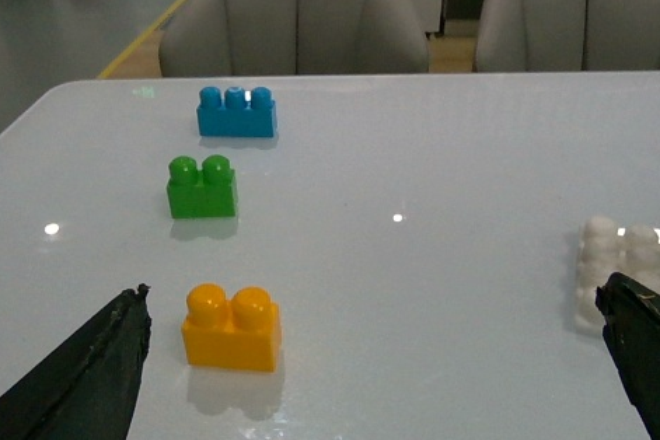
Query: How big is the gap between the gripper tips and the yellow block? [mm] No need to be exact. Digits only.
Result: 296
